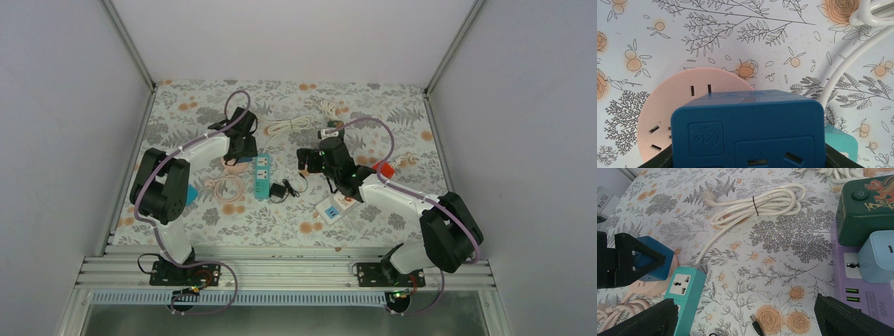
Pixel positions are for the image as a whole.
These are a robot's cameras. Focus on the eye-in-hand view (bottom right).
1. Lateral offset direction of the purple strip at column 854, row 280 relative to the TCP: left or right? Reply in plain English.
The side of the gripper that the purple strip at column 854, row 280 is on is the right.
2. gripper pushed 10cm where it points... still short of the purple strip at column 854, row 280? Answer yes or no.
no
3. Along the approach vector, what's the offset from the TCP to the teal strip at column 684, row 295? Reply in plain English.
Depth-wise, along the approach, the teal strip at column 684, row 295 lies in front of the fingers by 11.2cm.
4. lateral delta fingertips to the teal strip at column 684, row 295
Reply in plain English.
Centering the tool tip on the teal strip at column 684, row 295 calls for a sideways translation of 10.3cm to the left.
